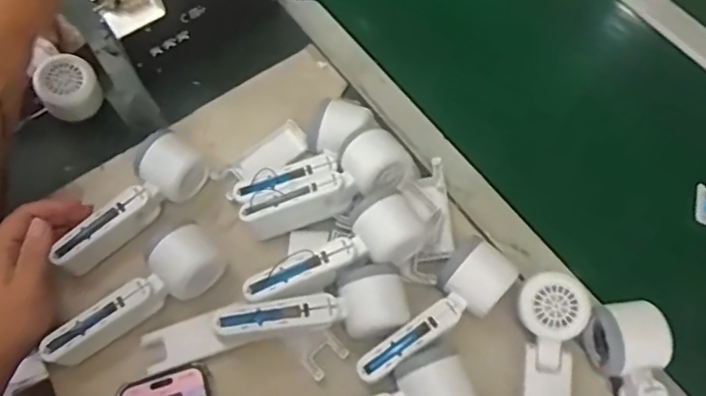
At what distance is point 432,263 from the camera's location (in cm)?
55.0

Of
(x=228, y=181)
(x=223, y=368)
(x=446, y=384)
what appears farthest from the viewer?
(x=228, y=181)

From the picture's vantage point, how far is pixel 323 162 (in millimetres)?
562

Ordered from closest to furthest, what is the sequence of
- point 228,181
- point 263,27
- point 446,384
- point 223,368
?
point 446,384
point 223,368
point 228,181
point 263,27

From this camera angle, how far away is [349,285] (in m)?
0.500

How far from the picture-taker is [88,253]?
539 millimetres

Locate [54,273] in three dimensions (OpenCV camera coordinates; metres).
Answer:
(-0.274, 0.069, 0.527)

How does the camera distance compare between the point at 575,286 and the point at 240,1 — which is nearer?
the point at 575,286

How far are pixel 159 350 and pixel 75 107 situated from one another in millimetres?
264

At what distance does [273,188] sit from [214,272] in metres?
0.097

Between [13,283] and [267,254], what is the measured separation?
8.66 inches

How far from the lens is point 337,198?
0.540 meters

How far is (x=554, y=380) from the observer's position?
1.585 feet

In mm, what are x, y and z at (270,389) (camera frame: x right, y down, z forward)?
(-73, 168, 504)

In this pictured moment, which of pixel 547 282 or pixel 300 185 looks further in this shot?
pixel 300 185

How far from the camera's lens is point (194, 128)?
0.628m

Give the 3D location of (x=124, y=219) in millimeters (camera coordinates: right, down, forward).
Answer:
(-217, 21, 544)

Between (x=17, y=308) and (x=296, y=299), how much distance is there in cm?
22.9

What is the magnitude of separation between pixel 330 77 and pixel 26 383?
0.528 metres

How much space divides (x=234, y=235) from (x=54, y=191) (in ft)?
0.658

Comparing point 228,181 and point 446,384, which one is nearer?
point 446,384

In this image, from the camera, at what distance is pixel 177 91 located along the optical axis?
2.196ft

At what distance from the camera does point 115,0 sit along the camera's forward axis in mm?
591
